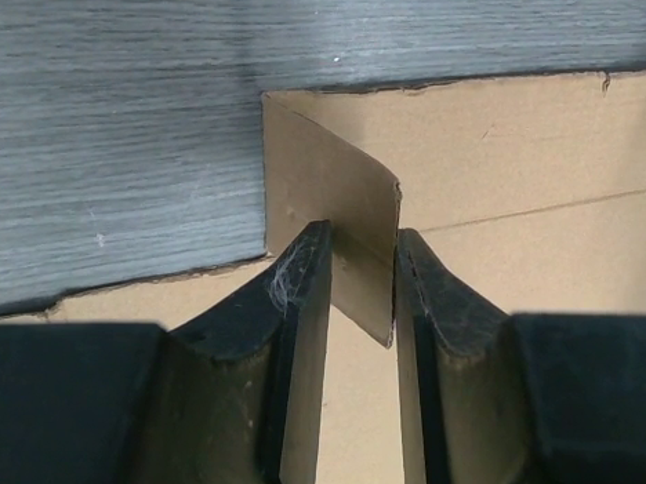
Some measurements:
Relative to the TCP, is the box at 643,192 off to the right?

yes

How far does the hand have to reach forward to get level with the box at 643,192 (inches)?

2.6 inches

